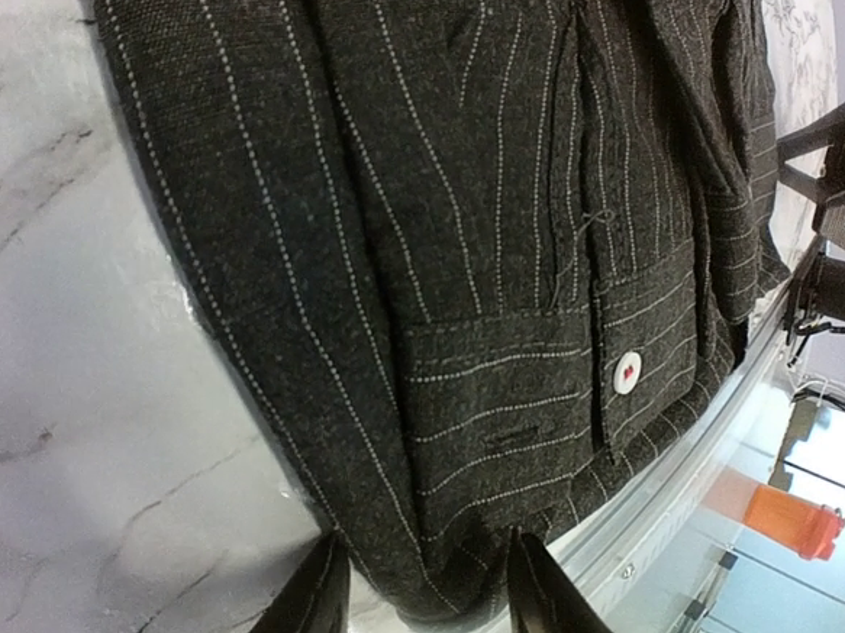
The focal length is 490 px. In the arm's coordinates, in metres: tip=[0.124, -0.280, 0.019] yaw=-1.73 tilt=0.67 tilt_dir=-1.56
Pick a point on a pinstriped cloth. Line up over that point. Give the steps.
Pinstriped cloth: pixel (458, 177)
Spot straight below the gripper: (428, 557)
Error right in the image ≈ 0.010 m
Error up in the image ≈ 0.076 m
Image right, in the arm's axes = (cos(yaw), sin(yaw)) = (cos(-1.73), sin(-1.73)) = (-0.159, -0.987)
Image up, in the arm's axes = (-sin(yaw), cos(yaw)) = (0.987, -0.159)
Move = error right · image right + error up · image up = 0.010 · (-0.159, -0.987) + 0.076 · (0.987, -0.159) = (0.073, -0.022) m
Goal = tip + move = (0.124, -0.280) + (0.073, -0.022) = (0.197, -0.302) m
Distance to move = √(0.073² + (-0.022)²) = 0.076 m
Lined up before the move (within 0.02 m)? 0.076 ≥ 0.02, so no
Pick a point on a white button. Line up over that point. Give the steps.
White button: pixel (628, 370)
Spot straight below the gripper: (428, 557)
Error right in the image ≈ 0.063 m
Error up in the image ≈ 0.025 m
Image right, in the arm's axes = (cos(yaw), sin(yaw)) = (cos(-1.73), sin(-1.73)) = (-0.159, -0.987)
Image up, in the arm's axes = (-sin(yaw), cos(yaw)) = (0.987, -0.159)
Move = error right · image right + error up · image up = 0.063 · (-0.159, -0.987) + 0.025 · (0.987, -0.159) = (0.015, -0.066) m
Goal = tip + move = (0.124, -0.280) + (0.015, -0.066) = (0.139, -0.346) m
Distance to move = √(0.015² + (-0.066)²) = 0.068 m
Lined up before the move (within 0.02 m)? 0.068 ≥ 0.02, so no
